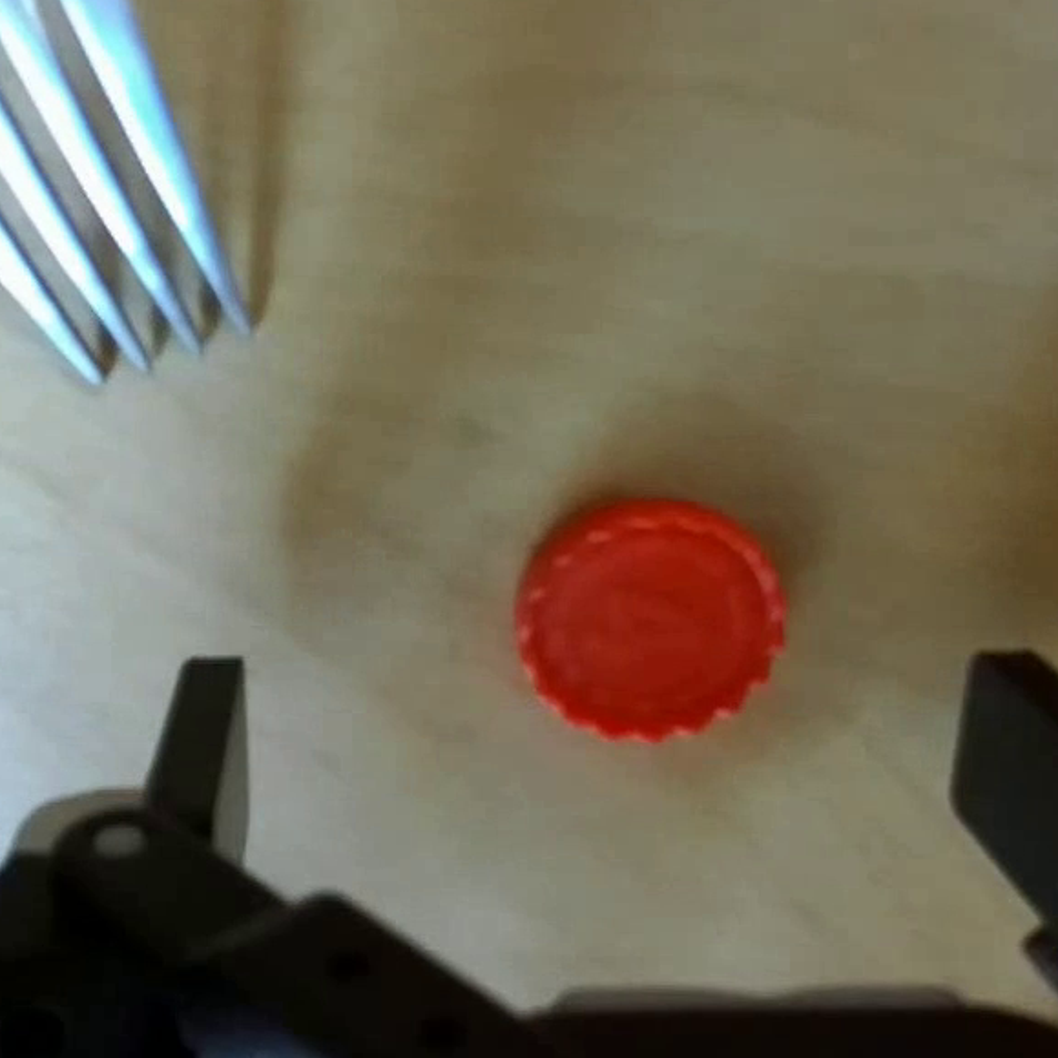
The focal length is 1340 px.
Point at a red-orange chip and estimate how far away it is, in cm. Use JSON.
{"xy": [650, 621], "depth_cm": 16.3}
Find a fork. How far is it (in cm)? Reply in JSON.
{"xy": [8, 106], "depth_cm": 13.2}
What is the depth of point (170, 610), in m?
0.168
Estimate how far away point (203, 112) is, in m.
0.142
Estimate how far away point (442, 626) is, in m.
0.167
